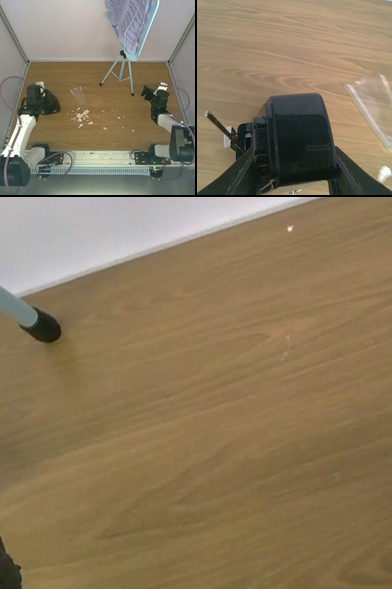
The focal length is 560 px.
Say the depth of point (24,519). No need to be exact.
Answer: 306 mm or so.
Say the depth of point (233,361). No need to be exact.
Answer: 330 mm or so.
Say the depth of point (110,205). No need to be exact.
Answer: 447 mm or so.
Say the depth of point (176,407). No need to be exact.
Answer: 322 mm or so.
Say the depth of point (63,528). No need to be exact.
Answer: 293 mm or so.
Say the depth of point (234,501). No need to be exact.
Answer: 267 mm or so.
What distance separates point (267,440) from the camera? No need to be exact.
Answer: Maybe 283 mm.
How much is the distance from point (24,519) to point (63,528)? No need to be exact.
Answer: I get 26 mm.
